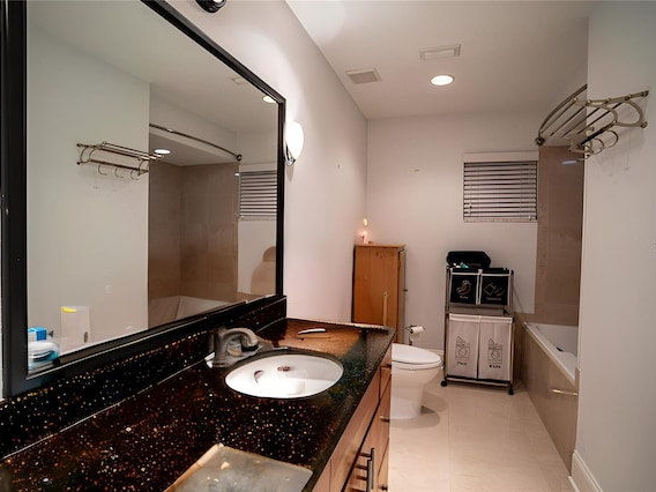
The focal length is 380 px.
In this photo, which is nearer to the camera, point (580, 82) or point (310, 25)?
point (310, 25)

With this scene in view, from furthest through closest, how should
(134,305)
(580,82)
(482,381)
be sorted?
(482,381), (580,82), (134,305)

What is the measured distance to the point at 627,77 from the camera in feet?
5.39

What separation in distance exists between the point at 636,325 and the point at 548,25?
1.69 metres

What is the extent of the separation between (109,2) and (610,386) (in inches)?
93.1

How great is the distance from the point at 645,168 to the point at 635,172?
0.23ft

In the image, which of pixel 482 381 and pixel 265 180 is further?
pixel 482 381

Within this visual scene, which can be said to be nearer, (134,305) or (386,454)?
(134,305)

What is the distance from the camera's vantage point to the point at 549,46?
7.88 ft

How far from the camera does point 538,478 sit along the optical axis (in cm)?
214

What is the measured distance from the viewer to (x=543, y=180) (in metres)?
3.57

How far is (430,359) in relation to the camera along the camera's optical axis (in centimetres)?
282

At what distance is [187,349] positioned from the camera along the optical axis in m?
1.24

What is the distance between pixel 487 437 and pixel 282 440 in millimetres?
2276

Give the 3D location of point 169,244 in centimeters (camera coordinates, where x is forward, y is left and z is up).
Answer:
(124, 52, 1)

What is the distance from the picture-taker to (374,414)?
140 cm

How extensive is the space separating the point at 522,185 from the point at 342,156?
1.83m

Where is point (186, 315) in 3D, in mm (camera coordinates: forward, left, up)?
(1312, 489, -241)

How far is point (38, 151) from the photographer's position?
83 centimetres

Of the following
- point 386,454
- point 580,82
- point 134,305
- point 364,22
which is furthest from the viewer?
point 580,82

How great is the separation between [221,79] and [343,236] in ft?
6.34

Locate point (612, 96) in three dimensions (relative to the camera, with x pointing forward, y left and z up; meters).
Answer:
(1.79, -1.33, 0.70)

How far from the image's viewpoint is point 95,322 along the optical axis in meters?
0.98
